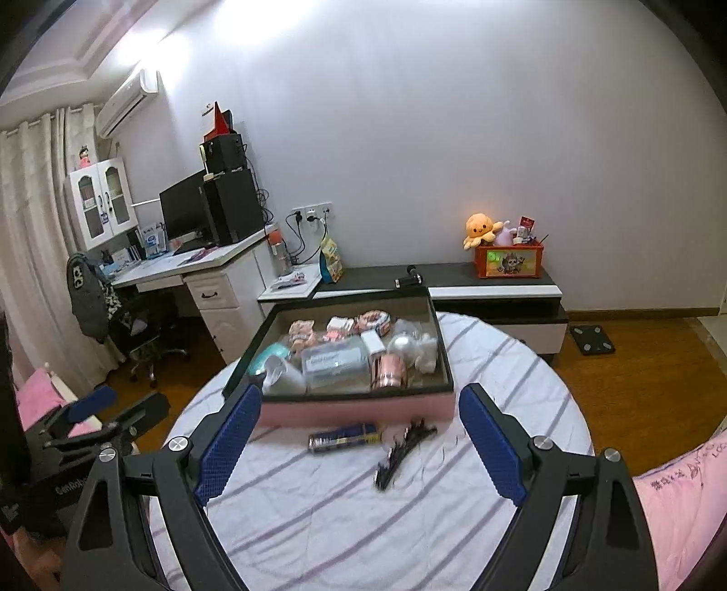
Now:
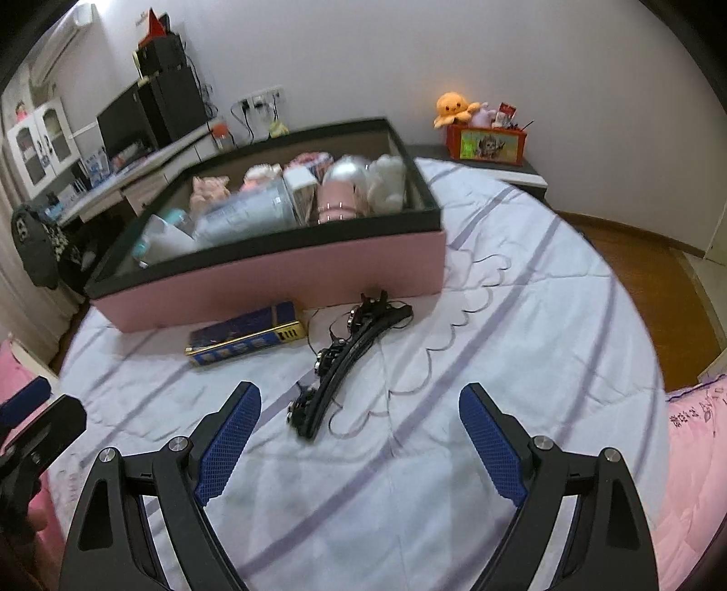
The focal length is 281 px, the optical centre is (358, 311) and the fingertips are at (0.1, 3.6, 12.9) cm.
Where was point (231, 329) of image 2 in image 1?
[338, 435]
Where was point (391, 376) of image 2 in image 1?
[424, 461]
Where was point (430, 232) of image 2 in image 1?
[447, 392]
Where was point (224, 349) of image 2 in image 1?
[333, 445]
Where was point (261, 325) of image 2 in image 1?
[357, 434]
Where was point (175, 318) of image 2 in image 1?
[290, 423]
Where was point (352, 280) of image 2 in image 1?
[407, 414]
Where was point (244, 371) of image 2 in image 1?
[345, 457]
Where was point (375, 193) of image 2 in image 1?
[419, 361]
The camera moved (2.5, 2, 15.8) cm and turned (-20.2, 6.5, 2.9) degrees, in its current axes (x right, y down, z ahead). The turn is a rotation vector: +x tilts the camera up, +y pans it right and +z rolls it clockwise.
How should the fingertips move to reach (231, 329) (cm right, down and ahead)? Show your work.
Match in image 1: (338, 435)
Lens distortion: too large to triangulate
Estimated depth ~ 16.1 cm
Right of the camera ~ -7.8 cm
Down from the camera ~ 1.1 cm
From the fingertips = (right, down, depth) - fingertips = (-7.8, 1.1, 16.1) - (0.1, 3.6, 12.9) = (-7.9, -2.5, 3.2) cm
Would closing now pinch that exact spot? no
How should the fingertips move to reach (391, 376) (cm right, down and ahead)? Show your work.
Match in image 1: (424, 461)
Lens distortion: too large to triangulate
Estimated depth ~ 14.0 cm
Right of the camera = (x - centre x) * depth / focal length = (391 - 358) * 14.0 / 281 = 1.6 cm
Down from the camera = (y - centre y) * depth / focal length = (376 - 311) * 14.0 / 281 = 3.2 cm
From the fingertips = (right, down, depth) - fingertips = (1.6, 3.2, 14.0) - (0.1, 3.6, 12.9) = (1.5, -0.4, 1.1) cm
Would closing now pinch that exact spot? maybe
